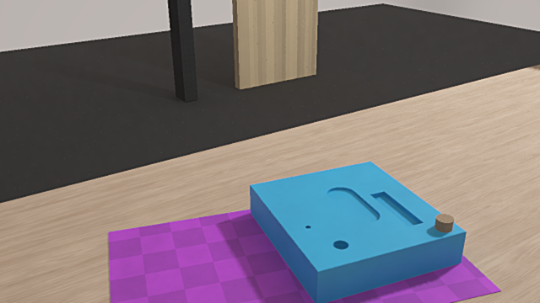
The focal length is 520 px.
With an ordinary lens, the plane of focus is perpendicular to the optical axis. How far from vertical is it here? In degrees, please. 25
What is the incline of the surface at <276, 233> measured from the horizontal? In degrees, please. 90
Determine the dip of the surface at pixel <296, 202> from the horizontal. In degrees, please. 0
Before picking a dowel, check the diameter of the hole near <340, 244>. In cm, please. 1.7
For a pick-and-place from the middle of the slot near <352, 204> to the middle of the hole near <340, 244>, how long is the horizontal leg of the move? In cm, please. 9.2
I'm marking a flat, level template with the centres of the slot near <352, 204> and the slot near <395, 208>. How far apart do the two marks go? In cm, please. 5.3
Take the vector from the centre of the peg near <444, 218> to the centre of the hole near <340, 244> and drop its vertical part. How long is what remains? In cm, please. 12.7
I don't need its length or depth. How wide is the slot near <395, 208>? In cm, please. 2.2
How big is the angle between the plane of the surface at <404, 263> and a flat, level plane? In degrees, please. 90
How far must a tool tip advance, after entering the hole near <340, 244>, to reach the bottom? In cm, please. 0.9
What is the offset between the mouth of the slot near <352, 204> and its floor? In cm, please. 0.4
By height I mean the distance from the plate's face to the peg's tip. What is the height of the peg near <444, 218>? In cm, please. 1.3
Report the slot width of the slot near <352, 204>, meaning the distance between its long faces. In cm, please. 3.9
